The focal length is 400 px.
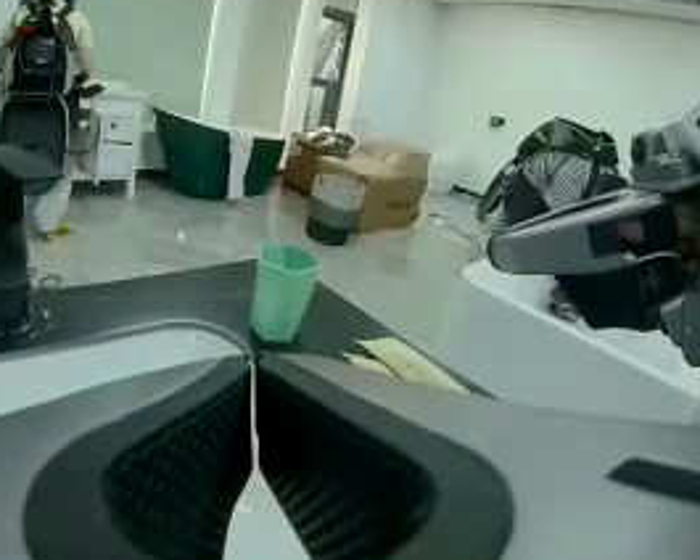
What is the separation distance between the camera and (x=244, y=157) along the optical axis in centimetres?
283.5

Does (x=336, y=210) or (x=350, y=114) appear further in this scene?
(x=350, y=114)

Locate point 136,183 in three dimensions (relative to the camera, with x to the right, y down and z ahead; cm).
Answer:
(-167.2, -70.9, 277.5)

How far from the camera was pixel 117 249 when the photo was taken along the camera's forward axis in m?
1.897

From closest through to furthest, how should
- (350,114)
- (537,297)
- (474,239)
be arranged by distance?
(537,297), (474,239), (350,114)

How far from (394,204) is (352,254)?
2.477 ft

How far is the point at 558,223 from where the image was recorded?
236 mm

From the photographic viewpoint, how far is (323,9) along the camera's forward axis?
3595mm

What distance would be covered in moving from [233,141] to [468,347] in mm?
2168

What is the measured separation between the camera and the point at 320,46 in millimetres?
3892

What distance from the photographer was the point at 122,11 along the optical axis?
87.57 inches

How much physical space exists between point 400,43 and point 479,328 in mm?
4420

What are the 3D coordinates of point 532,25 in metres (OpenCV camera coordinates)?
(2.331, -2.818, 4.092)

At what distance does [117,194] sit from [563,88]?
186.33 inches

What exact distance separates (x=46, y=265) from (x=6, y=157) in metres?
1.746

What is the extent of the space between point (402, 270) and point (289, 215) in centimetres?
98.2

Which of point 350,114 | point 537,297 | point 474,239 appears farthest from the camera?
point 350,114

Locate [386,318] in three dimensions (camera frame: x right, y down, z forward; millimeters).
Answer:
(189, 196, 2134)

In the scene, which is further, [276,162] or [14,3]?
[276,162]

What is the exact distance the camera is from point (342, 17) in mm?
3867

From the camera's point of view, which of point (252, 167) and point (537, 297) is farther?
point (252, 167)

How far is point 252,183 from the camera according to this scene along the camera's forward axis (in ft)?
10.192

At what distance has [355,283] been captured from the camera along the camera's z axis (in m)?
2.371
